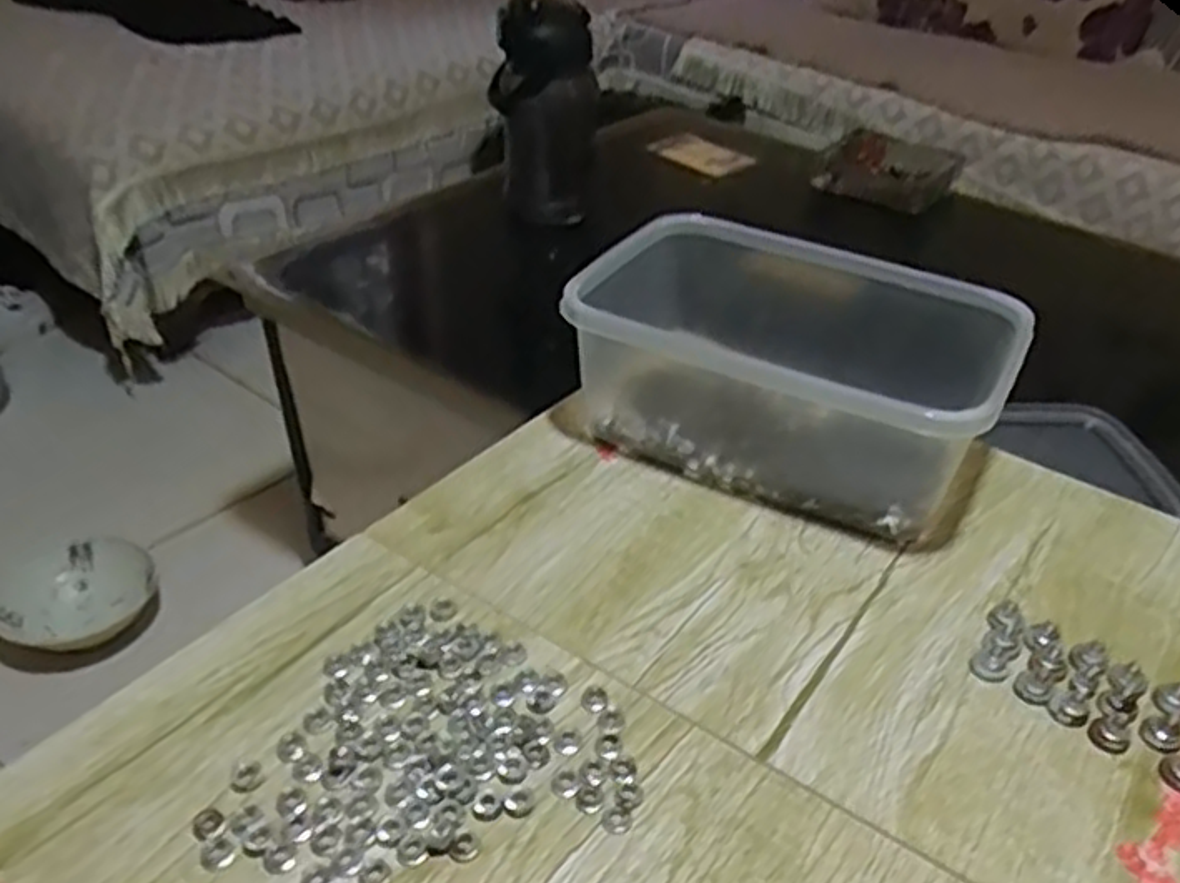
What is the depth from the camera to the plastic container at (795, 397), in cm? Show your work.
Opposite edges: (562, 292), (992, 428)
Actual span across the view ≈ 27.3 cm
Apparent span = √((992 - 562)² + (428 - 292)²) = 451 px
Focal length ≈ 960 px
Distance from the camera = focal length · actual span / apparent span = 960 · 27.3 / 451 = 58.1 cm
